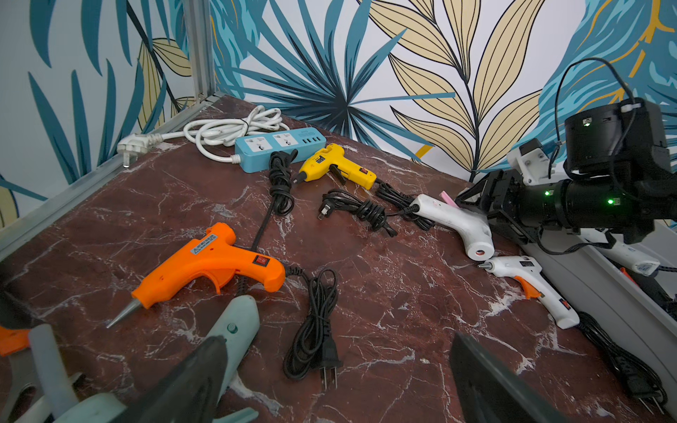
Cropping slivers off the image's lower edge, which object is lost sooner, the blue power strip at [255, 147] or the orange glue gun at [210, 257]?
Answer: the orange glue gun
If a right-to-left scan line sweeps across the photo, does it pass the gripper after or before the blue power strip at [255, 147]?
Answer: before
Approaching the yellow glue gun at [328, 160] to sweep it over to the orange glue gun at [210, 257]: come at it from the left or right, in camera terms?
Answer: right
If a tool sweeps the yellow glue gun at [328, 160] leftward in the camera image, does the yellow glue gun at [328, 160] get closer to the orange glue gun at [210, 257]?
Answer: yes
